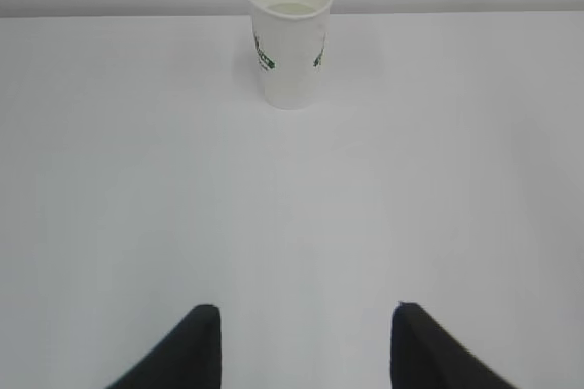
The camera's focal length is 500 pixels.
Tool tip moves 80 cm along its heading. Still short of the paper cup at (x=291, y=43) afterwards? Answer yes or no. no
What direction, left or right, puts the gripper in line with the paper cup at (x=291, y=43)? left
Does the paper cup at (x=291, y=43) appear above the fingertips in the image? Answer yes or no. yes
